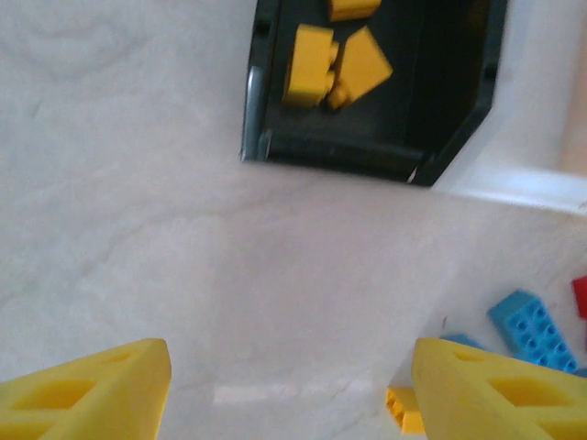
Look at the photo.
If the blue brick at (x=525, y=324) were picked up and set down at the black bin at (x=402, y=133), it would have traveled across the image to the left.
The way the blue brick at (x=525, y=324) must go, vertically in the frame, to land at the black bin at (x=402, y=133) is up.
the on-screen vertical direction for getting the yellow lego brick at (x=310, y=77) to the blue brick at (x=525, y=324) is down
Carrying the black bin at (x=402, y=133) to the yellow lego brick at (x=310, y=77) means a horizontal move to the left in the frame.
